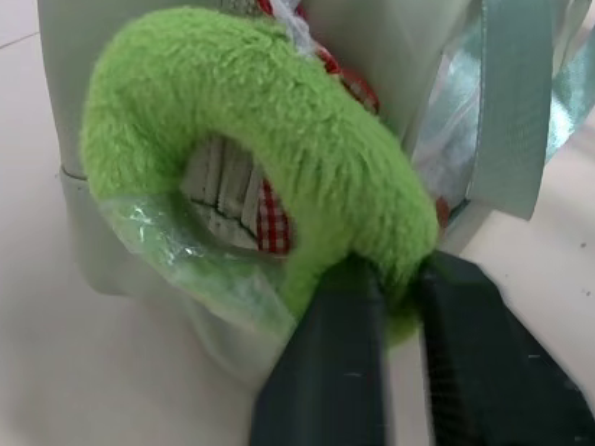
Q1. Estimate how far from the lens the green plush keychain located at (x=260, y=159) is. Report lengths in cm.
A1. 9.3 cm.

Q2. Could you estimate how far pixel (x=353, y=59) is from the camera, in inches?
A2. 4.2 in.

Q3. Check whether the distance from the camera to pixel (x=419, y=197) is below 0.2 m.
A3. Yep.

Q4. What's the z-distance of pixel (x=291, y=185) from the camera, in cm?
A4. 9.0 cm.

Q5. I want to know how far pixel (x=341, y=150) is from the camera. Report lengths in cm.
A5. 8.6 cm.

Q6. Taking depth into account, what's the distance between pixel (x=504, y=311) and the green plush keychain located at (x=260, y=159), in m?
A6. 0.045 m.

